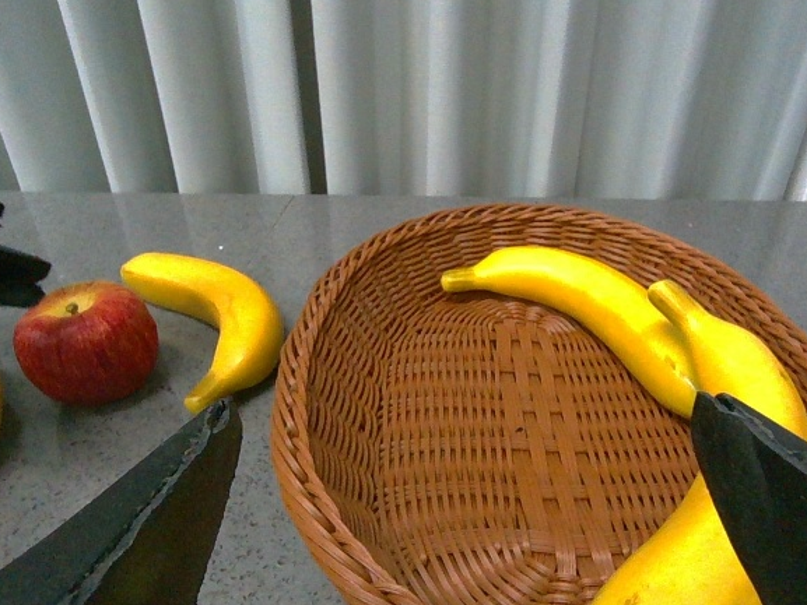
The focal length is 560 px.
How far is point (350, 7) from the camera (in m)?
0.55
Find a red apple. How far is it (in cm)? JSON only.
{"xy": [87, 341], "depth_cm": 30.1}
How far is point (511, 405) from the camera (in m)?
0.31
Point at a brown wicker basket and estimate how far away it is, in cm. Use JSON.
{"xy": [473, 458], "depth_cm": 28.0}
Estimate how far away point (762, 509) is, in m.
0.08
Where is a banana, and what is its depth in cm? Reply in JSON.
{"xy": [199, 288], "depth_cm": 38.6}
